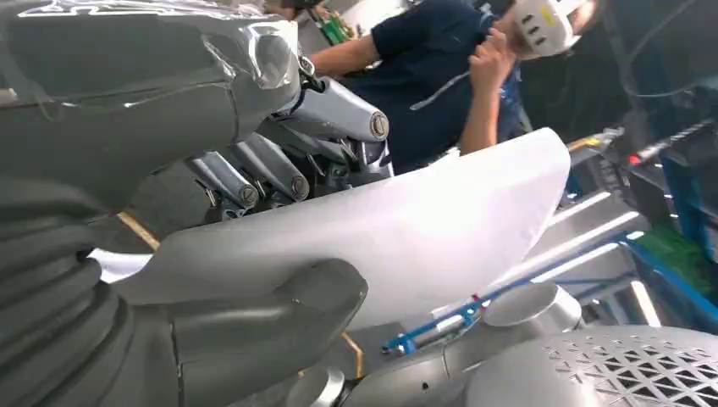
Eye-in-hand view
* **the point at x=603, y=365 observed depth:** 14 centimetres
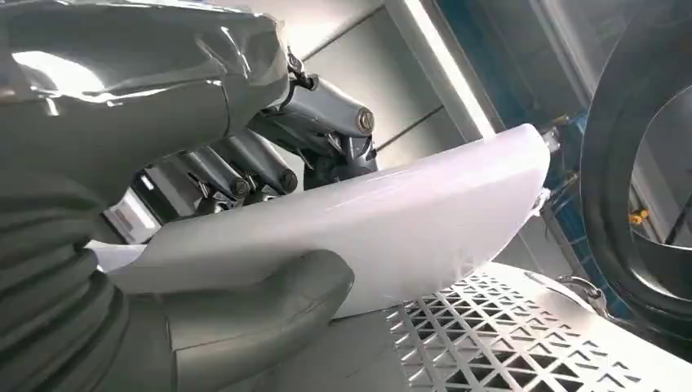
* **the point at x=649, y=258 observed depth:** 17 centimetres
